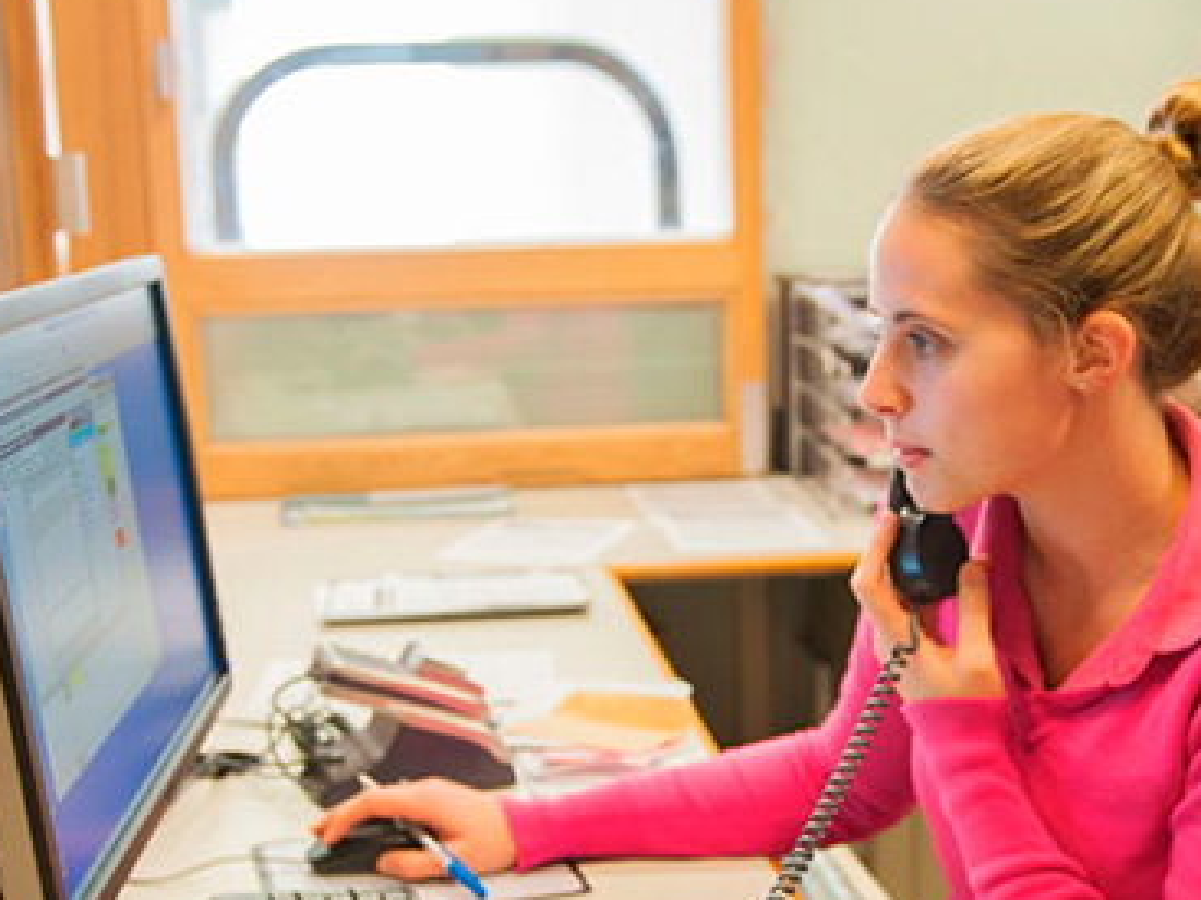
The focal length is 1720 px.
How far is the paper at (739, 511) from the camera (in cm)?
258.6
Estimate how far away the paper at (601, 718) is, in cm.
164.3
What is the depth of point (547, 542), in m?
2.438
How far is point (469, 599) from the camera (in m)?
2.100
